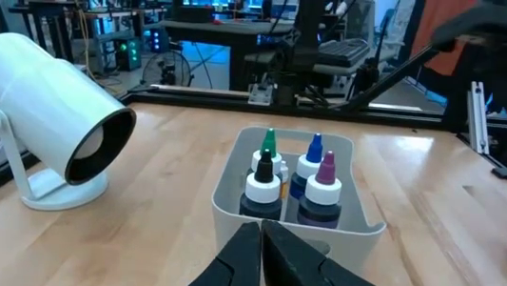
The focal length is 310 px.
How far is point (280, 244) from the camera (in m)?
0.085
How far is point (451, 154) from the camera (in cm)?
55.4
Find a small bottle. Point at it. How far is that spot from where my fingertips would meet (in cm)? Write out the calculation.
Where the fingertips would meet: at (257, 229), depth ~ 11.0 cm
Small bottle: at (259, 201), depth ~ 24.9 cm
Forward = object depth - fingertip depth = 24.9 - 11.0 = 13.9 cm
Right of the fingertips ~ 1.4 cm
Down from the fingertips ~ 0.2 cm
Total distance = sqrt(forward**2 + right**2 + down**2) = sqrt(13.9**2 + 1.4**2 + 0.2**2) = 14.0 cm
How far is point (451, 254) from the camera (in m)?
0.329
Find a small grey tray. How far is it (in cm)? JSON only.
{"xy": [350, 239], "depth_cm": 23.3}
